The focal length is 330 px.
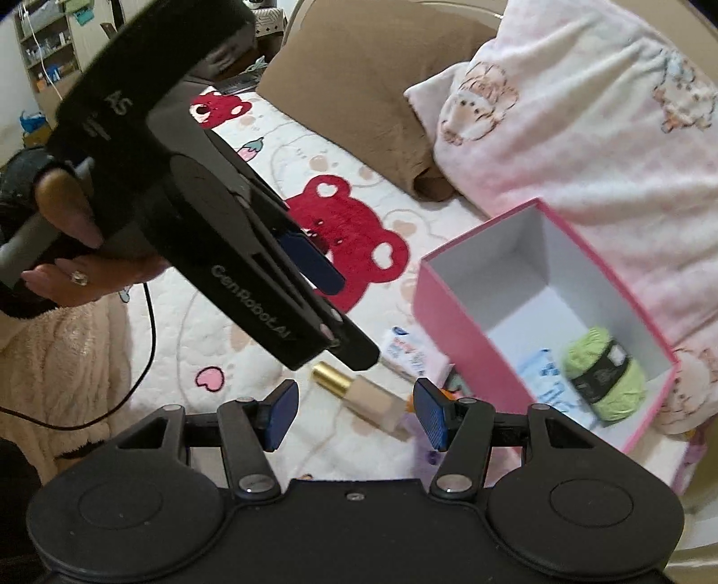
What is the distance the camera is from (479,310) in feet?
1.325

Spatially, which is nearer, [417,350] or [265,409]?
[265,409]

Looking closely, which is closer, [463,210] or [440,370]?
[440,370]

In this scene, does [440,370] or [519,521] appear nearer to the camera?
[519,521]

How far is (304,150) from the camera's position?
1.914 ft

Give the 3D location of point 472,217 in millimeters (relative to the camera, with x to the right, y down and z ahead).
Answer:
(179, -143, 481)

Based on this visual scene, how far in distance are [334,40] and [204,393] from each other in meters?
0.687

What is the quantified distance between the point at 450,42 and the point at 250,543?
0.594 metres

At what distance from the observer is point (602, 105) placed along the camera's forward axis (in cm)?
25.0

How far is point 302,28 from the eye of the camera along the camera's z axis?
0.585 meters

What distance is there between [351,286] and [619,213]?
0.360 m

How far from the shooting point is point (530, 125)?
32.8cm

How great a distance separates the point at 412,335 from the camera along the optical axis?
1.263 feet

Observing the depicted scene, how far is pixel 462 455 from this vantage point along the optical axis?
0.066m

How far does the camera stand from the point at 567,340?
377mm

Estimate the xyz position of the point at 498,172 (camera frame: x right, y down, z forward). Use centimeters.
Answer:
(19.2, -18.6, 39.6)

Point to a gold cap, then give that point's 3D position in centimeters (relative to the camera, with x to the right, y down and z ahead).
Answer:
(331, 379), at (-2.7, 7.5, 35.9)

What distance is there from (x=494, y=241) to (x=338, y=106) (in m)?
0.393
